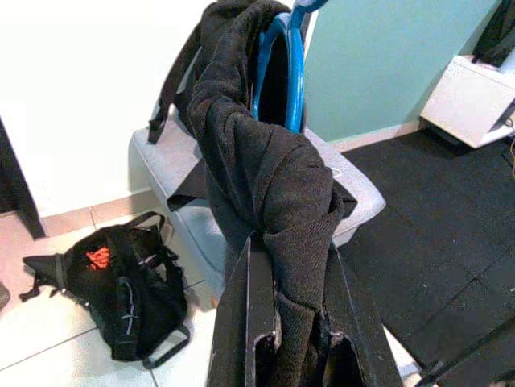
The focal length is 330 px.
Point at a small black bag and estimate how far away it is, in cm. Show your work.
Location: (108, 272)
Edge pixels: (85, 237), (127, 360)
Apparent size = sqrt((127 - 85)^2 + (360 - 237)^2) = 130 px
Real size ≈ 34.7 cm
Depth = focal length * real size / apparent size = 330 * 34.7 / 130 = 88.1 cm
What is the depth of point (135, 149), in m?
1.02
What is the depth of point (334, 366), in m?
0.06
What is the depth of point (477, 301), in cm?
122.0
